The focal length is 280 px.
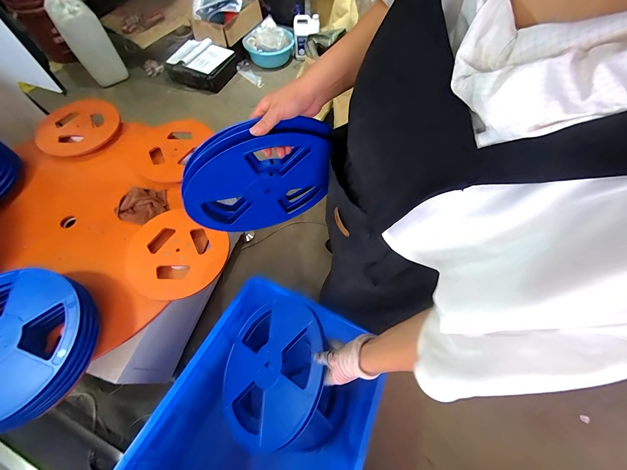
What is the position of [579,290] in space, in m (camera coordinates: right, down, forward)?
(0.143, 0.030, 0.148)

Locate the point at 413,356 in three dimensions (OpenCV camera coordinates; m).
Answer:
(0.144, 0.176, 0.398)

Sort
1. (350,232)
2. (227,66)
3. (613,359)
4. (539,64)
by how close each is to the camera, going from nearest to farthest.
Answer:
(539,64) → (613,359) → (350,232) → (227,66)

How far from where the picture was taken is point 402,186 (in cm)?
24.3

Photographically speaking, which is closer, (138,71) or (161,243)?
(161,243)

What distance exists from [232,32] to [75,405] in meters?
2.203

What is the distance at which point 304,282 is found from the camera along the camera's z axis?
122.8 cm

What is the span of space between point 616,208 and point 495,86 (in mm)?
90

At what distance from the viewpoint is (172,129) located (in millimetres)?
998

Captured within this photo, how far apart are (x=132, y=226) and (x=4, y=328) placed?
0.358 metres

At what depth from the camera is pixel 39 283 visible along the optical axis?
0.658 metres

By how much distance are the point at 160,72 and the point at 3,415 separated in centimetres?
226.1

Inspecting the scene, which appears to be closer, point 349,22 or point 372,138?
point 372,138

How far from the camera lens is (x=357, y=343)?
49.1 centimetres

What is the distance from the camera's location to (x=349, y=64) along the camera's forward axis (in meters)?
0.398

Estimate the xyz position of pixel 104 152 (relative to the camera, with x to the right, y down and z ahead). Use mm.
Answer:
(-750, -297, 990)

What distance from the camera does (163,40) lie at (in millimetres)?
1992

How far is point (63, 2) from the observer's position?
1674 mm

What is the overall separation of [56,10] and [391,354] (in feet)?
8.656

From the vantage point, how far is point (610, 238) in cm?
14.5

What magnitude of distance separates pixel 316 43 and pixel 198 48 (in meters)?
1.044

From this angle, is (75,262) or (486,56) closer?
(486,56)

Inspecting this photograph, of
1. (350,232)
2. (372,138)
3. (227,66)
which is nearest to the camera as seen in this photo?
(372,138)
